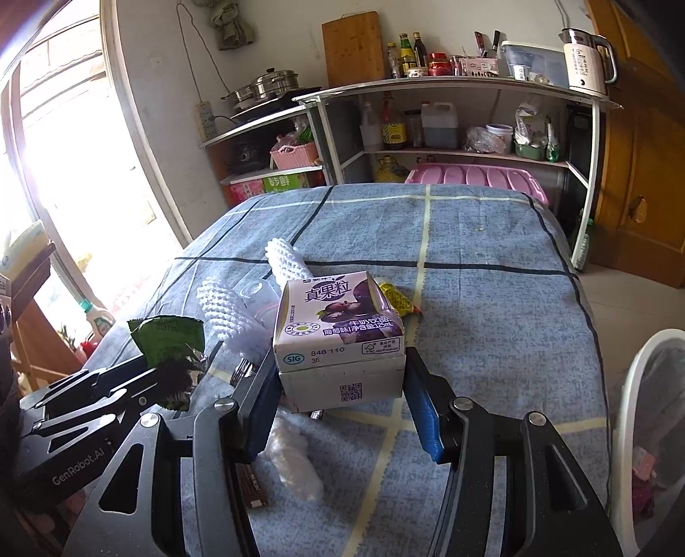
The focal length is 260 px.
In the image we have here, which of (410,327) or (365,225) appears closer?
(410,327)

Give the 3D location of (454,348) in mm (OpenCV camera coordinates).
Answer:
(81, 43, 174)

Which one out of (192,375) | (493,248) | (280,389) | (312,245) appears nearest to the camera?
(280,389)

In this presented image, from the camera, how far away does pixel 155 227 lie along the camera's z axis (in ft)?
8.147

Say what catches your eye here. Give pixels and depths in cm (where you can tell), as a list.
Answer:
- white-rimmed bin (642,386)
- crumpled clear plastic bag (296,459)
- purple drink carton (338,339): 9.5 cm
- brown wrapper (251,484): 12.5 cm

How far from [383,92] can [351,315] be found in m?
1.227

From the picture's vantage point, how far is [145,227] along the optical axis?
2.500 meters

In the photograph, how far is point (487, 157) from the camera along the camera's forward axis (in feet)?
2.905

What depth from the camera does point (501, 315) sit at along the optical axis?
0.593 feet

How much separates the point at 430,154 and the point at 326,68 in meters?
0.727

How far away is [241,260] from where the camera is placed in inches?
13.28

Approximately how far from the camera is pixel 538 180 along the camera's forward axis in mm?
912

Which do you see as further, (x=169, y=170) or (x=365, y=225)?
(x=169, y=170)

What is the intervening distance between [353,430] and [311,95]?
40.84 inches

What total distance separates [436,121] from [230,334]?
3.776 feet

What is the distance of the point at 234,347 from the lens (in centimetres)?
18.9

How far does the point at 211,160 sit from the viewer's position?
1.203 m

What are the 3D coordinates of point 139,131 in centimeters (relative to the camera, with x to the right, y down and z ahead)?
(-98.1, -76.5, 82.5)
